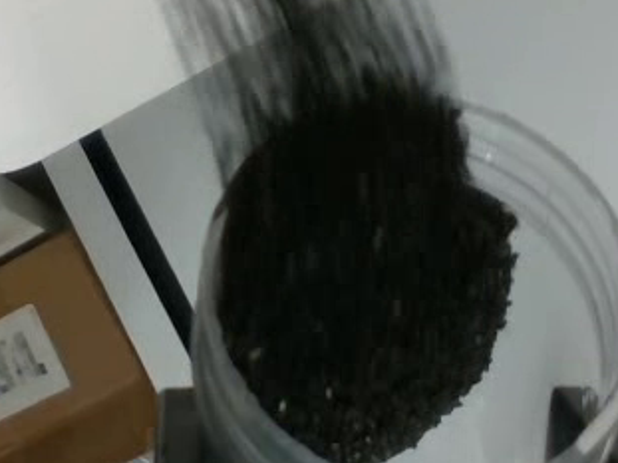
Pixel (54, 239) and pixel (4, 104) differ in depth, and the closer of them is pixel (4, 104).
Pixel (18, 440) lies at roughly 46.2 inches from the camera.
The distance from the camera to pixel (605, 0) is 36.7 inches.
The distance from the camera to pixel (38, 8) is 20.3 inches.
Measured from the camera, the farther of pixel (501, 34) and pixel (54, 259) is pixel (54, 259).
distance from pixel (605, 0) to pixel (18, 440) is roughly 26.6 inches
